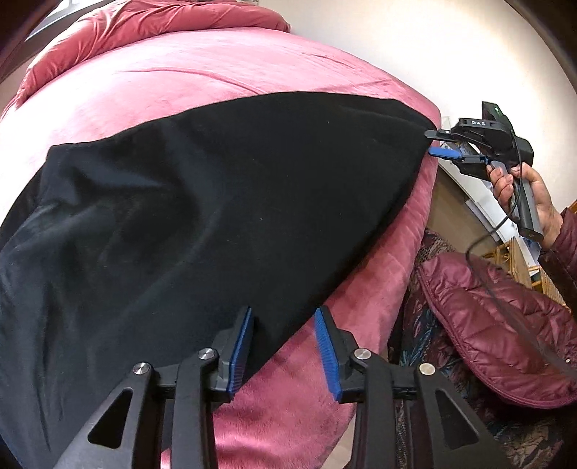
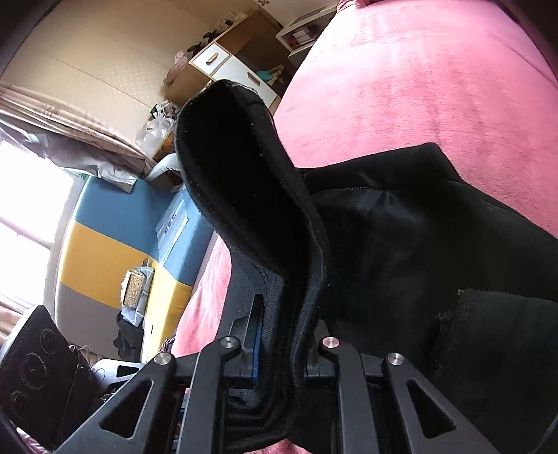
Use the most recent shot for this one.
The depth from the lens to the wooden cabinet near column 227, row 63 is 100.8 cm.
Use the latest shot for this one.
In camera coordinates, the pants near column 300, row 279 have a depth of 9.1 cm.
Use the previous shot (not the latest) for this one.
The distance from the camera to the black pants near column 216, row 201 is 14.8 cm.
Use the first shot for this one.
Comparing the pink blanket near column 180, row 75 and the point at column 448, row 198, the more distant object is the point at column 448, row 198.
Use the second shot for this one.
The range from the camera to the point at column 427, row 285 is 10.9 cm.
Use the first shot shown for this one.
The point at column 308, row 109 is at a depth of 22.3 cm.
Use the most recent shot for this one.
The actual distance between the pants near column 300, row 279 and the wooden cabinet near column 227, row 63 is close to 153.6 cm.
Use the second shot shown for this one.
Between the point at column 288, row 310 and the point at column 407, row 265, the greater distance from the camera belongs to the point at column 407, row 265.
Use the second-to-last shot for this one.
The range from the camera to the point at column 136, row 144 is 13.8 cm.
